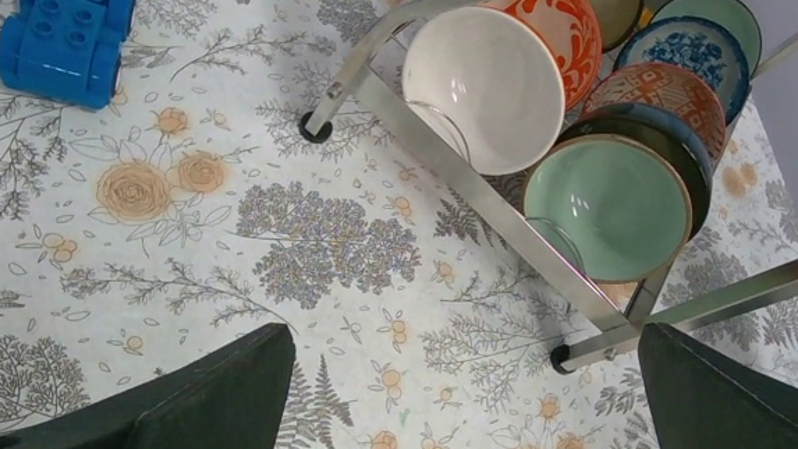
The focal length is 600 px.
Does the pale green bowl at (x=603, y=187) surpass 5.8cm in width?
yes

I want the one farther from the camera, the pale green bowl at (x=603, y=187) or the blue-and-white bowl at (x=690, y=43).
the blue-and-white bowl

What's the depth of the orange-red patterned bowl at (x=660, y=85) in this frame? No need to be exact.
17in

